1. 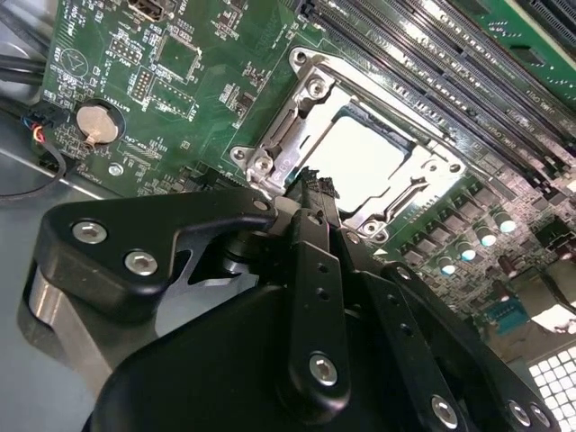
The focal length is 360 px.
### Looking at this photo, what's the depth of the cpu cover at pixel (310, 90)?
approx. 15.4 centimetres

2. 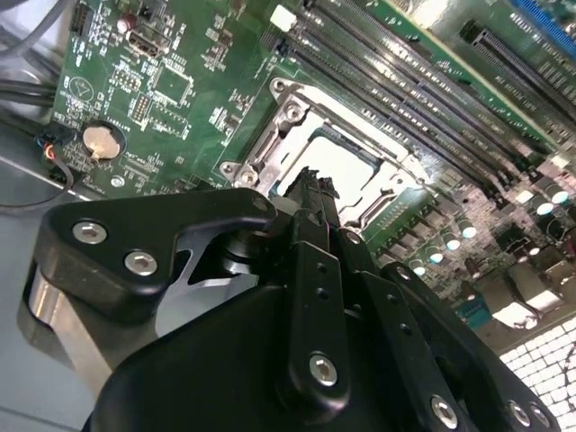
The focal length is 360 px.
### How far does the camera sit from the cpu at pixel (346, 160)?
approx. 18.8 centimetres

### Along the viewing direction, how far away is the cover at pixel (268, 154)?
approx. 19.1 centimetres

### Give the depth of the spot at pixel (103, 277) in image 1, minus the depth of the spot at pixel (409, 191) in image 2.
-14.1 centimetres

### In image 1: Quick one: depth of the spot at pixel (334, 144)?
approx. 16.8 centimetres

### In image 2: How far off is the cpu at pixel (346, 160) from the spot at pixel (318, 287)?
approx. 11.6 centimetres

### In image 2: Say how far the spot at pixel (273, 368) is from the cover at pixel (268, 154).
approx. 13.9 centimetres

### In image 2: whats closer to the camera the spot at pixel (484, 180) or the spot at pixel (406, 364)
the spot at pixel (406, 364)

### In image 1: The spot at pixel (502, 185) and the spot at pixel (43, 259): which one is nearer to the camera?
the spot at pixel (43, 259)

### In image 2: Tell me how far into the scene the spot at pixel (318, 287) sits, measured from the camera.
approx. 8.4 centimetres

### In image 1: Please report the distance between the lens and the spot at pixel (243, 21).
approx. 14.6 centimetres

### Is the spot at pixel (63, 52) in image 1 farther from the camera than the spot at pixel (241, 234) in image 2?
yes

